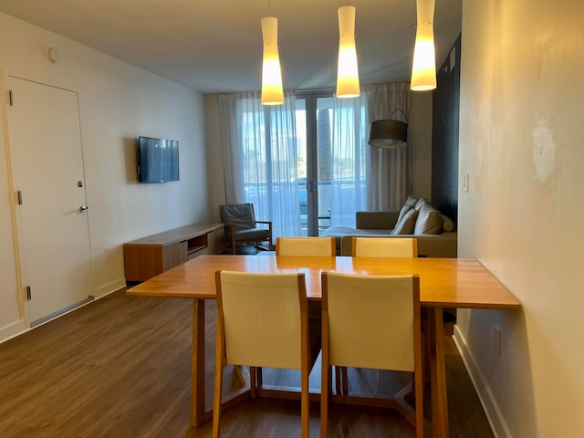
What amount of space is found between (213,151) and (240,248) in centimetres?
175

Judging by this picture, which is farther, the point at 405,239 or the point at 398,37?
the point at 398,37

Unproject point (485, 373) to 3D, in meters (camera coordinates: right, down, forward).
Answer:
(1.06, 0.85, 2.21)

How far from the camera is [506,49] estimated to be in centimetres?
185

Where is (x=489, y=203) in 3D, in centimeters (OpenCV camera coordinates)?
(105, -9, 216)

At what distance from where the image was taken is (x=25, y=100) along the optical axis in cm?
340

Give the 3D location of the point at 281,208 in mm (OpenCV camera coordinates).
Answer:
(-174, -174, 6711)

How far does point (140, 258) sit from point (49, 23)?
2.45 metres

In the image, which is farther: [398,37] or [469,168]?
[398,37]

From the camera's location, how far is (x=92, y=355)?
2.91 meters

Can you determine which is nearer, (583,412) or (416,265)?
(583,412)

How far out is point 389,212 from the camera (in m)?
5.78

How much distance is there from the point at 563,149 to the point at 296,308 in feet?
3.71

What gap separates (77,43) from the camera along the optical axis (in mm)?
4000

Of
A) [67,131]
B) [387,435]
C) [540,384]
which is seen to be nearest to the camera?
[540,384]

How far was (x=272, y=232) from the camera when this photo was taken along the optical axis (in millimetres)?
6742

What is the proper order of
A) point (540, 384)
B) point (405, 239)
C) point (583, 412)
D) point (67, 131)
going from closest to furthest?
point (583, 412) < point (540, 384) < point (405, 239) < point (67, 131)

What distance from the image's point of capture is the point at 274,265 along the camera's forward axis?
91.7 inches

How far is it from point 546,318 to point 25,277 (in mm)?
3712

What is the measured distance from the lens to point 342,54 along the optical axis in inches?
87.7

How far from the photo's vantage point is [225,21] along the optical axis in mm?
3547

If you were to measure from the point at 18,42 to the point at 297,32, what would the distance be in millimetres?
2395

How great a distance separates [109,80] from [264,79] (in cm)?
296
